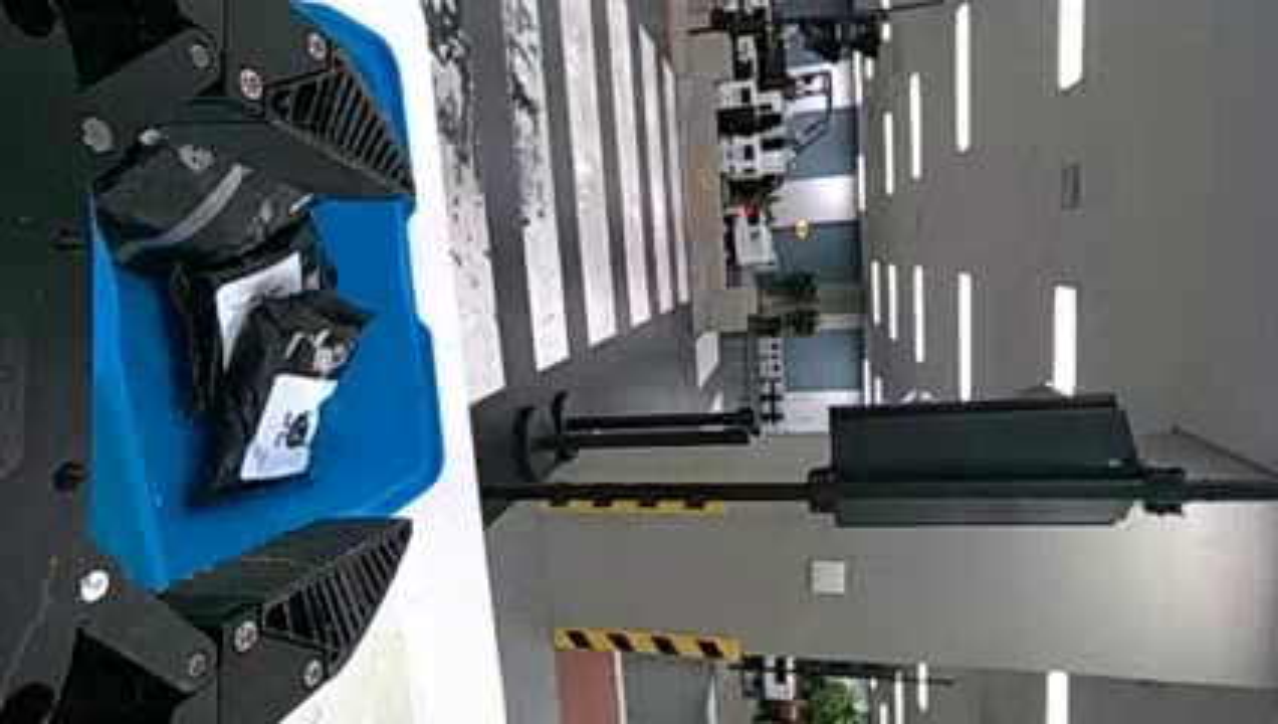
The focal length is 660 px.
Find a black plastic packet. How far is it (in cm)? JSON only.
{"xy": [299, 339], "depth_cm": 37.3}
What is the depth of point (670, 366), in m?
5.613
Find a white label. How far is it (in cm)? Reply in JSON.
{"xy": [278, 457], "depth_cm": 39.0}
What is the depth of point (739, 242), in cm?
930.8
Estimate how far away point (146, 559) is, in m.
0.269
